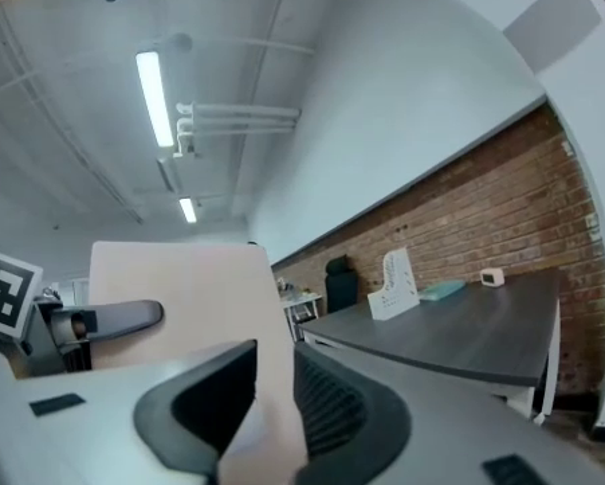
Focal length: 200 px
What's the camera depth reading for the surface at <177, 116>? Roughly is fine. Reply in plain English. It's roughly 189 centimetres from the lens.
Compared with the surface at <251, 200>, is the surface at <205, 254> farther from the camera? True or false? False
Range to the surface at <357, 282>? Roughly is fine. Reply in plain English. 178 centimetres.
Depth difference? the surface at <439, 336> vs. the surface at <285, 368>. Roughly is fine. Reply in plain English. Close to 32 centimetres.
For this image, determine the depth of the surface at <455, 348>. Roughly is fine. Reply in plain English. Looks like 46 centimetres.
what is distance between the surface at <439, 336> and the surface at <251, 200>
Roughly is fine. Reply in plain English. Close to 471 centimetres.
